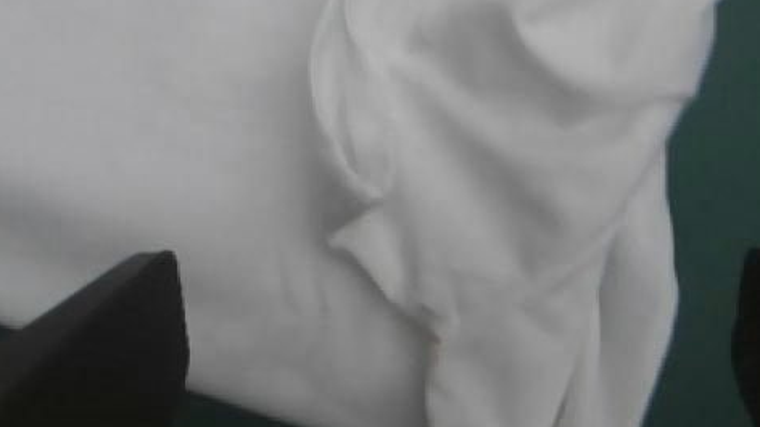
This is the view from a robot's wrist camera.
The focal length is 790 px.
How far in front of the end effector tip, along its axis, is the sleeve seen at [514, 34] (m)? 0.074 m
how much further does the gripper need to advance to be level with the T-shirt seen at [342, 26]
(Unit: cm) 9.3 cm
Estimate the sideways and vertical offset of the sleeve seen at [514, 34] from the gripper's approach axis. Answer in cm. right by 1.4 cm, then up by 2.2 cm
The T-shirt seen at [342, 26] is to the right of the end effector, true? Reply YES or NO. NO
